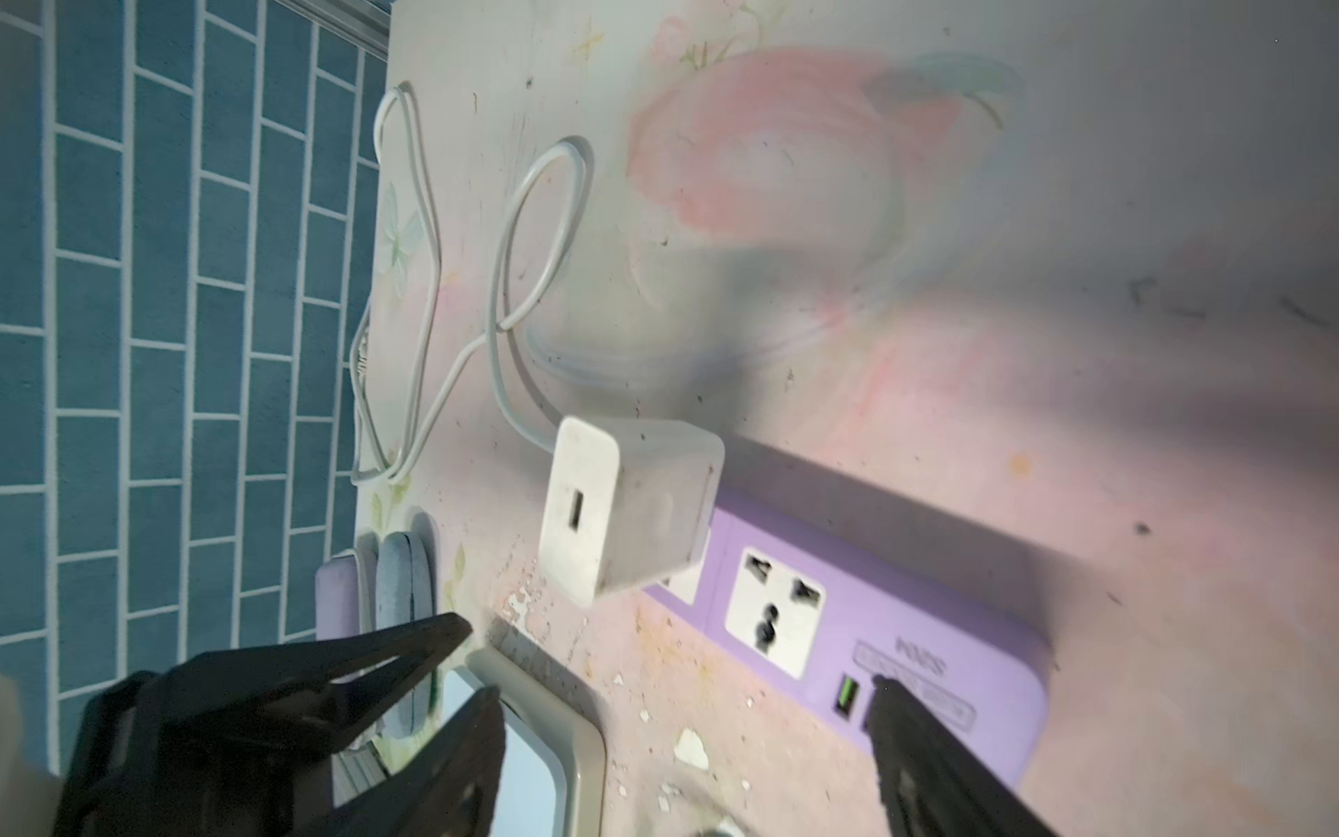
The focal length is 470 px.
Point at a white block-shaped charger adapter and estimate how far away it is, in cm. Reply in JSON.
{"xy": [634, 478], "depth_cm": 14.9}
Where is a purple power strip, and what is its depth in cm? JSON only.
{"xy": [899, 629], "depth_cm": 14.8}
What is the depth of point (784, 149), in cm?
20.5
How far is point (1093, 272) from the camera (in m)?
0.141
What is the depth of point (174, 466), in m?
0.468
